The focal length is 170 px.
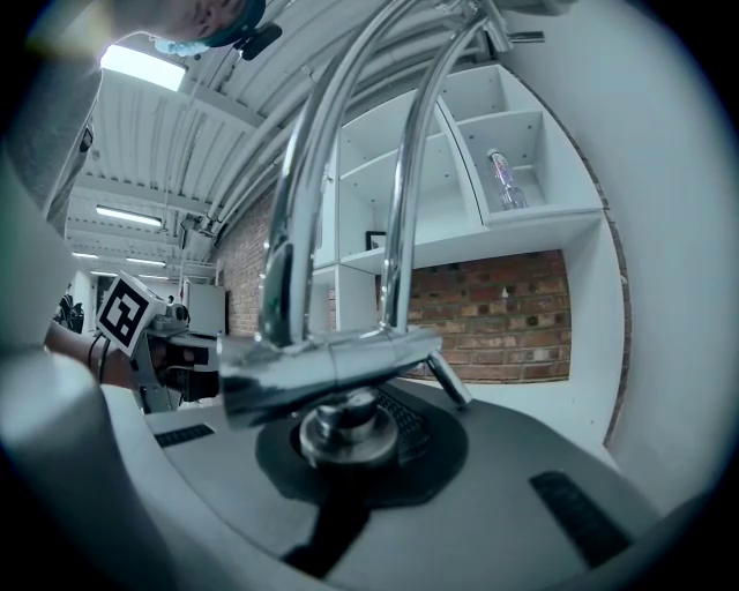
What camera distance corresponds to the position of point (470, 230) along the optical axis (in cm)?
33.9

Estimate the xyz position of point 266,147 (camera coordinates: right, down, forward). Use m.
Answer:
(-1.000, -1.408, 1.248)

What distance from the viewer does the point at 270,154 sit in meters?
1.191

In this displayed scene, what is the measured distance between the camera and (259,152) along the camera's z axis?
4.288ft

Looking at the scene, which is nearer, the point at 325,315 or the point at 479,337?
the point at 479,337

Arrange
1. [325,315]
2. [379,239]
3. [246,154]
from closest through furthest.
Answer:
[379,239] < [325,315] < [246,154]

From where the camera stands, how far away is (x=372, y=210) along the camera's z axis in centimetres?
74.5

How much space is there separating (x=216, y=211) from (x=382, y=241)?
2.702 metres

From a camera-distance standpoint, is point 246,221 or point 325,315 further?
point 246,221

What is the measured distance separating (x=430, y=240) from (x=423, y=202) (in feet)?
1.147

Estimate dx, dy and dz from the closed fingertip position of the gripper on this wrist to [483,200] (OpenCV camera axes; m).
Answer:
(0.250, -0.251, 0.203)

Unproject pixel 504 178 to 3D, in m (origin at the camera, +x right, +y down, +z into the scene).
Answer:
(0.338, -0.288, 0.328)

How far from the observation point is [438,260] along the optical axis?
539 millimetres

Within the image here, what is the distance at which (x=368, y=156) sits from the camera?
748mm

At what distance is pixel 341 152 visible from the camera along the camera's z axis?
583 mm

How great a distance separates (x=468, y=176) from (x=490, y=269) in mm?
354

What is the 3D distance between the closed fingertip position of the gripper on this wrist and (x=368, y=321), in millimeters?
546

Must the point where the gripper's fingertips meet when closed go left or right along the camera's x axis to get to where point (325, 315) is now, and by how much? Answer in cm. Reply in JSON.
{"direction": "left", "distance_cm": 20.5}

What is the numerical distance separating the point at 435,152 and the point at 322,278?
1.942 feet

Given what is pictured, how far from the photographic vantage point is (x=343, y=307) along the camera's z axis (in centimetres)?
53.1

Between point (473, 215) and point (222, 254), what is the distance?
359.0cm

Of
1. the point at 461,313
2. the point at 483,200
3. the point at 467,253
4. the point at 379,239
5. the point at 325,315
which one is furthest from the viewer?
the point at 325,315

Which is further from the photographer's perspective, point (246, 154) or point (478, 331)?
point (246, 154)

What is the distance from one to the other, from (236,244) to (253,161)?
3.909 feet

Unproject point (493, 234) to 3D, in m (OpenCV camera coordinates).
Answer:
(0.278, -0.129, 0.333)

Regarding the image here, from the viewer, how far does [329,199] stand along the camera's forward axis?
55.4 cm

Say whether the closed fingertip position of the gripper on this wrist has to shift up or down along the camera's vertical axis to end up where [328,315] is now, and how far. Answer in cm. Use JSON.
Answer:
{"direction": "down", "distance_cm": 6.0}
